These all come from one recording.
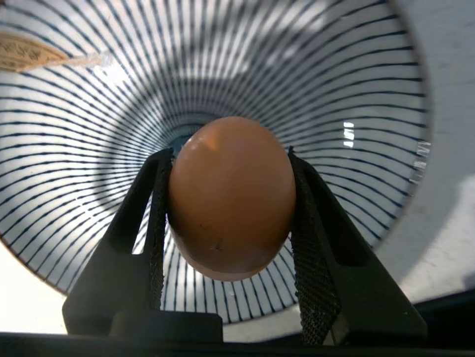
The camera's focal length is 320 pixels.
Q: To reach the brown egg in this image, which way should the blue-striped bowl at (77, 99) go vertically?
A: Down
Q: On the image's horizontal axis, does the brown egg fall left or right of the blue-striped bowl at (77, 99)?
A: Right
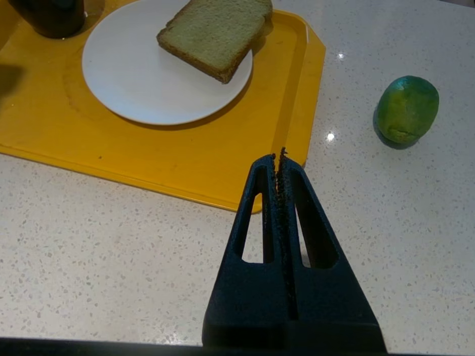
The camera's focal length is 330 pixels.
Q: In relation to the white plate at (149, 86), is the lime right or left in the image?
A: Right
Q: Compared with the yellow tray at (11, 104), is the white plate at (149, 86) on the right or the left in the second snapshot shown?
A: Right
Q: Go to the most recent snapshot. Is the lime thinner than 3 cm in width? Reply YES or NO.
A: NO
